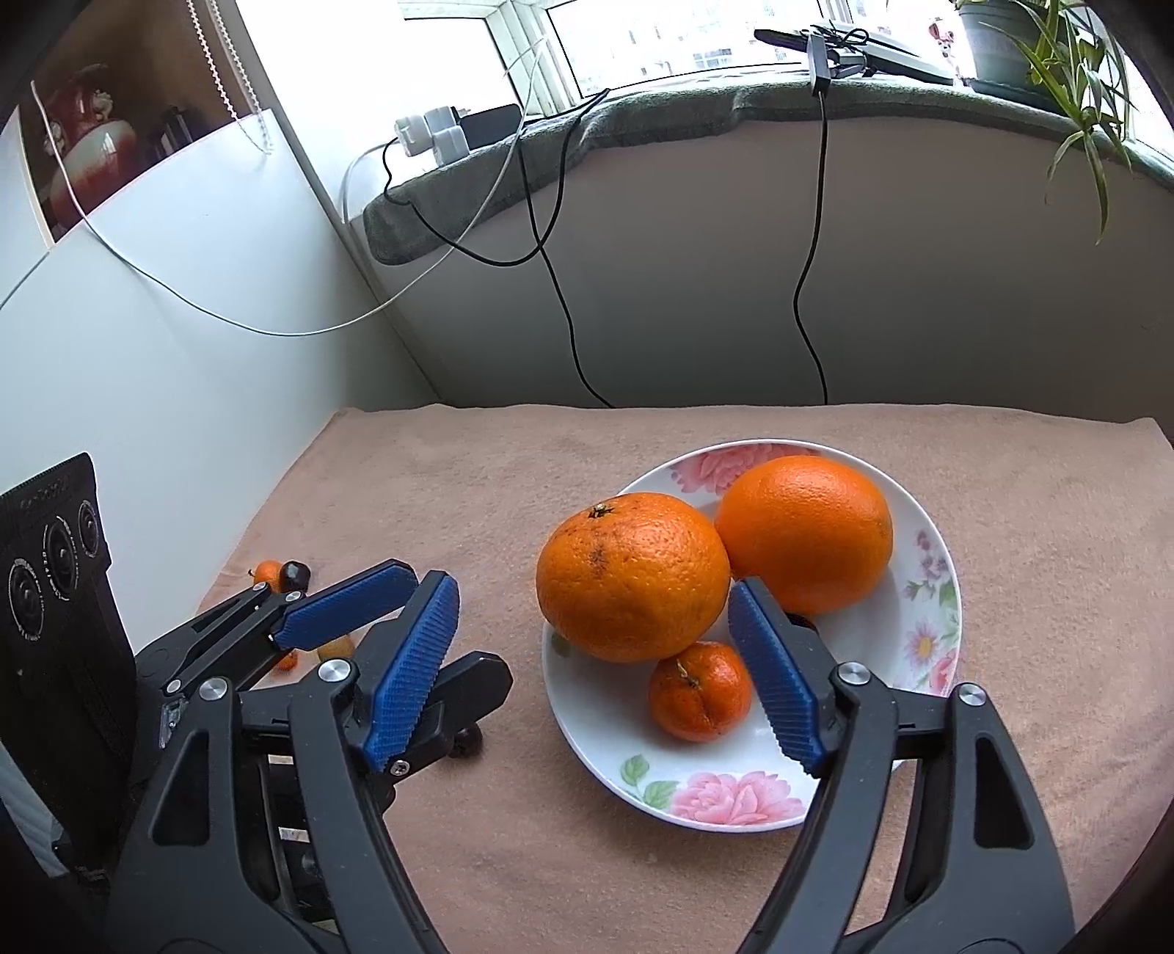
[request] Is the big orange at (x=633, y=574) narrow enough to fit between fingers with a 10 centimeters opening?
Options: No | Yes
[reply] Yes
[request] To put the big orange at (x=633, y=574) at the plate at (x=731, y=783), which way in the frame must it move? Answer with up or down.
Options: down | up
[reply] down
